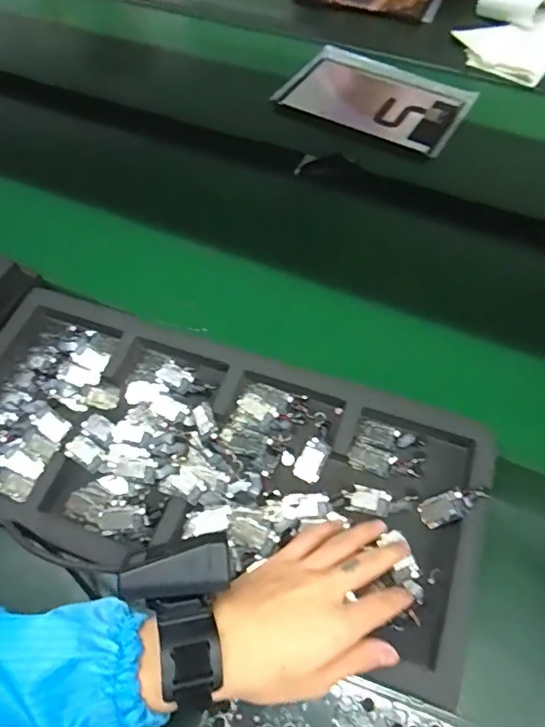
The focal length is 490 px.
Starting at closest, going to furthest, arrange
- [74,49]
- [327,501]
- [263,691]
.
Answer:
[263,691] → [327,501] → [74,49]

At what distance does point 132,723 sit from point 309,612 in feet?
0.396

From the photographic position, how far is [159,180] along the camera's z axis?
2.458ft

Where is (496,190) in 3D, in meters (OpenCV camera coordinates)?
(0.301, -0.233, 0.659)

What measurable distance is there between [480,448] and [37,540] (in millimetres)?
390

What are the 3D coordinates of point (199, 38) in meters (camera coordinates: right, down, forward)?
(-0.149, -0.666, 1.004)

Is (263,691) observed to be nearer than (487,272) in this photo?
Yes

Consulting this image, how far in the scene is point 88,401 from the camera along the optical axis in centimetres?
47.7

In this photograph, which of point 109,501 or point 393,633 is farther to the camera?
point 109,501

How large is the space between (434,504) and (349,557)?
0.096 metres

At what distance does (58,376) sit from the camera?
19.21 inches

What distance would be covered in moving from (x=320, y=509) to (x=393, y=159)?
52.3 centimetres

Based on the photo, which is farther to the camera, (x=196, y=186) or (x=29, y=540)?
(x=196, y=186)

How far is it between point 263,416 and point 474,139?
0.536 metres

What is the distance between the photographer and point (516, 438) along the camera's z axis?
1.527 feet

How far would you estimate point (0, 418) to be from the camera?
471mm

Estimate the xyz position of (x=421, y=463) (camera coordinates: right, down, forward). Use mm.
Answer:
(133, 89, 436)

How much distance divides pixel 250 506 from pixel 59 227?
51.2 centimetres

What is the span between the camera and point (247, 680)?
297 millimetres

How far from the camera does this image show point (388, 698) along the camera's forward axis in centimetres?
36.3

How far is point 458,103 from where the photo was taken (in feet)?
2.463

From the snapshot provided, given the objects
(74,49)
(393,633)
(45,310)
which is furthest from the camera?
(74,49)

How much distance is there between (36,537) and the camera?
422 millimetres
